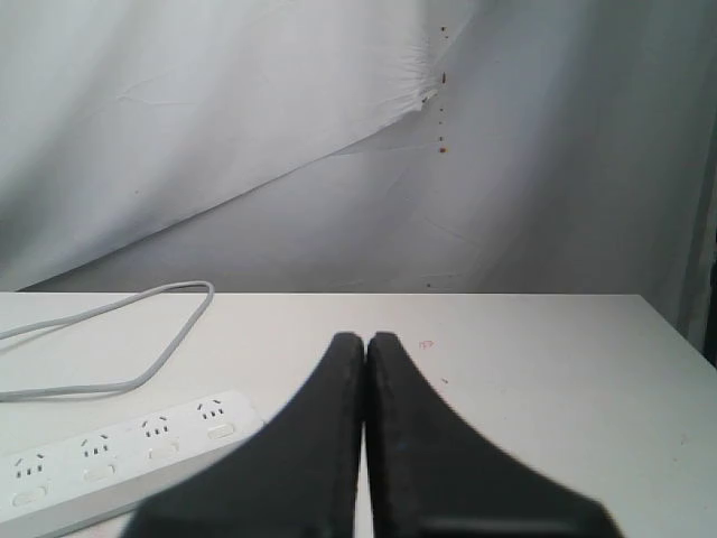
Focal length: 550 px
Question: How big is the sideways gap from the hand to the power strip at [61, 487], and which way? Round it.
Answer: left by 19 centimeters

Question: I'd like to know the vertical offset, gripper frame, from my fingers' line to the power strip. Round it.
Answer: down by 20 centimeters

Question: Does the TCP fall short of the power strip after 40 centimeters along its heading? (yes/no)
Answer: no

